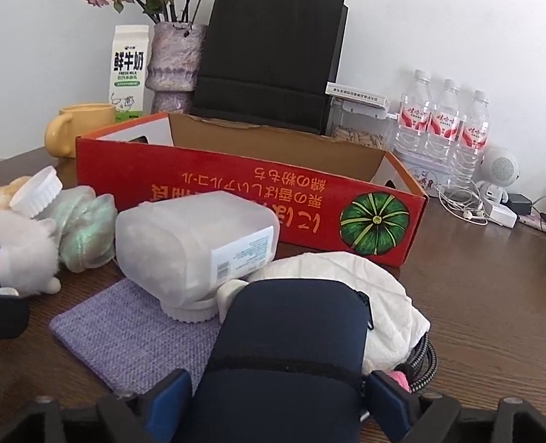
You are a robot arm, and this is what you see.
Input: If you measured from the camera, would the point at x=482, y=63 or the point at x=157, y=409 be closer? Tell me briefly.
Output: The nearer one is the point at x=157, y=409.
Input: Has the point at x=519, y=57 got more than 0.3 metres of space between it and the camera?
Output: yes
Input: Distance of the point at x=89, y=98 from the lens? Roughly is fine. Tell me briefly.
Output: That's 0.87 metres.
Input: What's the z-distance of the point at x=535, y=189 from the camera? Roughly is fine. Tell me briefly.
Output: 0.66 metres, roughly.
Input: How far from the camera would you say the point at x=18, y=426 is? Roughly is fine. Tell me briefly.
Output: Estimated at 0.06 metres.
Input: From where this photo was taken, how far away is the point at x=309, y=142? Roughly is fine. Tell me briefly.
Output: Roughly 0.51 metres.
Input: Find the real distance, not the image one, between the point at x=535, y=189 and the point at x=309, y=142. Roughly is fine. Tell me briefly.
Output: Approximately 0.54 metres.
